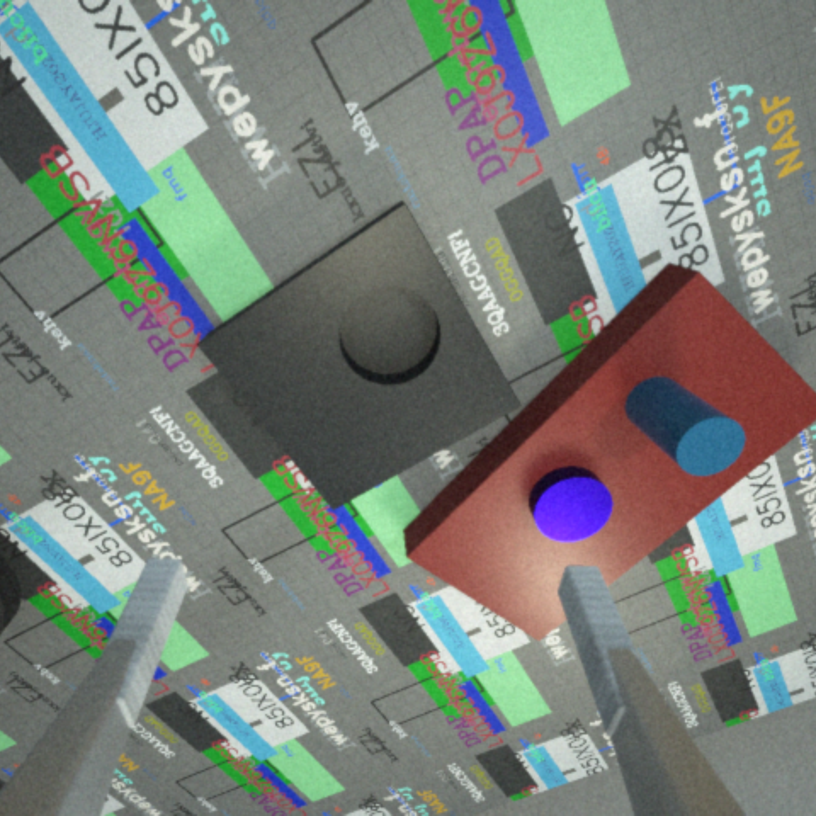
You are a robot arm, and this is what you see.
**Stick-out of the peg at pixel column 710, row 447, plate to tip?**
1.8 inches

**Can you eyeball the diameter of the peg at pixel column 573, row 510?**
1.6 inches

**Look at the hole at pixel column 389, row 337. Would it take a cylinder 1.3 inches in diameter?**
Yes

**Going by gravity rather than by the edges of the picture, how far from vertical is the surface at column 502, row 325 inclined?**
90°

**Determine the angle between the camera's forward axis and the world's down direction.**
25°

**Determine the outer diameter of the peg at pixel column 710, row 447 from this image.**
1.1 inches

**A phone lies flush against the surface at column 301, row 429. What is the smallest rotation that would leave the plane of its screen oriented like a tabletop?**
0°

